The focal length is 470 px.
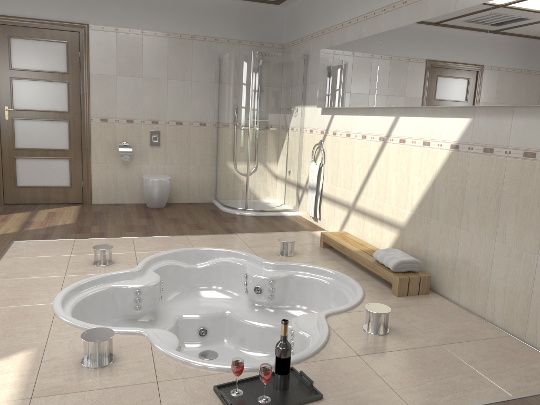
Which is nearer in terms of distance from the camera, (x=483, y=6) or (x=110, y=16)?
(x=483, y=6)

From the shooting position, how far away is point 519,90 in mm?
2545

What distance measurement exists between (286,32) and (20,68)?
3242mm

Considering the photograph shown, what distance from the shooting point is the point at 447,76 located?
308cm

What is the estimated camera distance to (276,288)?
3663 millimetres

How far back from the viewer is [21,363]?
215 cm

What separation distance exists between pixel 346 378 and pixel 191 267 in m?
2.14

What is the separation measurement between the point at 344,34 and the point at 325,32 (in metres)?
0.46

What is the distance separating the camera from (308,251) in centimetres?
420

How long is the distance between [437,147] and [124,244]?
272cm

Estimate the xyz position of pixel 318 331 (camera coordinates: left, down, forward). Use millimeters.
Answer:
(-282, 746, 2707)

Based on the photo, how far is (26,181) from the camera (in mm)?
5578

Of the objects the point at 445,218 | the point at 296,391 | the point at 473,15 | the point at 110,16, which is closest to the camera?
the point at 296,391

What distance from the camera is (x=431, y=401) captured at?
2018 millimetres

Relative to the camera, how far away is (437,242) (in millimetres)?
3320

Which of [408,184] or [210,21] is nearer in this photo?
[408,184]

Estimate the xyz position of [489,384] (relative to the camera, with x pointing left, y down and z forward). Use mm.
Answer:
(-1017, 845, 2170)

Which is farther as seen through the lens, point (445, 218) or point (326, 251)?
point (326, 251)

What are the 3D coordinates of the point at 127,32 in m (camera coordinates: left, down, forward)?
(1.70, -2.03, 5.60)

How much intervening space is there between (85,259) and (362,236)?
2.40 metres

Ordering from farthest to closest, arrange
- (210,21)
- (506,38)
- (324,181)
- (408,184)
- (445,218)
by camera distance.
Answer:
(210,21)
(324,181)
(408,184)
(445,218)
(506,38)

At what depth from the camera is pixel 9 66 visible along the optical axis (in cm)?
529

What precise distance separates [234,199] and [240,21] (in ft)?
7.53
